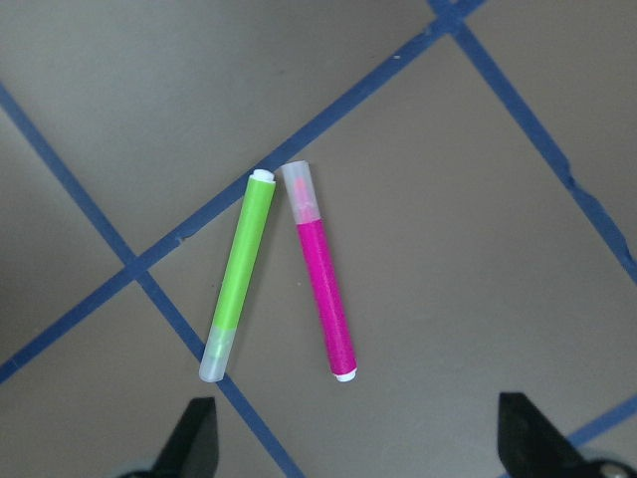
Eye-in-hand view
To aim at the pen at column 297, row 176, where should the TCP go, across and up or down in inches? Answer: left 1.0 in, up 3.2 in
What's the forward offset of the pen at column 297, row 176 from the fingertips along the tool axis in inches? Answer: 4.6 in
